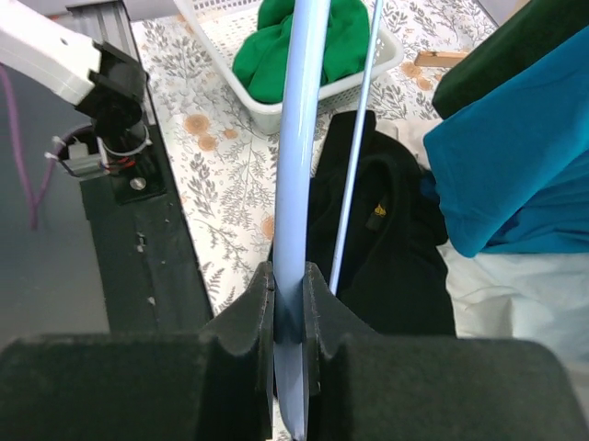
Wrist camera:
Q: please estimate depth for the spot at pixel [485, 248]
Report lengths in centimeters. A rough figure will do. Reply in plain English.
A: The distance between the lens and the spot at pixel [485, 248] is 48 centimetres.
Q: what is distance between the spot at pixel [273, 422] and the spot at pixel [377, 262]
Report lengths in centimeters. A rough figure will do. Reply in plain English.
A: The estimated distance from the spot at pixel [377, 262] to the spot at pixel [273, 422] is 22 centimetres.
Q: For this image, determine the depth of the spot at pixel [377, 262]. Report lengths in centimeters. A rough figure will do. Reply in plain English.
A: The spot at pixel [377, 262] is at a depth of 38 centimetres.
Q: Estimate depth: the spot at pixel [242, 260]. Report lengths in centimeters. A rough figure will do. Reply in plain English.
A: The spot at pixel [242, 260] appears at a camera distance of 49 centimetres.
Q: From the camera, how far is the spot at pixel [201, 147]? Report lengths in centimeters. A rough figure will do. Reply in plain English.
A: The spot at pixel [201, 147] lies at roughly 55 centimetres from the camera.
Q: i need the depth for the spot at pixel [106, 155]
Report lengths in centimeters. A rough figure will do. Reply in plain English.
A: The image puts the spot at pixel [106, 155] at a depth of 52 centimetres.
